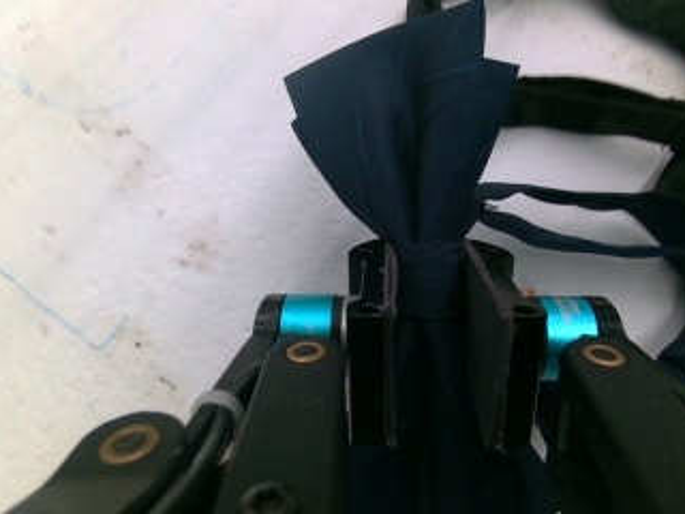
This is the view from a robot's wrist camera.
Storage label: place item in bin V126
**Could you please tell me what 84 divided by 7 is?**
84 divided by 7 is 12.

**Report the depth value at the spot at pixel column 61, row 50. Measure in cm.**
18.5 centimeters.

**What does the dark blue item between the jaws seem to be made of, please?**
It seems to be made of fabric.

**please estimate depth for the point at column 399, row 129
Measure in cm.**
8.9 centimeters.

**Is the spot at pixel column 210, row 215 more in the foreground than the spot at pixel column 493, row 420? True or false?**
False.

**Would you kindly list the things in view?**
Gripper, navy fabric, dark straps, pale surface

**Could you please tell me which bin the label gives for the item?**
The label gives bin V126.

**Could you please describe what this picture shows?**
A black robotic gripper with turquoise parts is holding a bunched piece of dark navy material above a pale, marked surface, with dark straps off to the right.

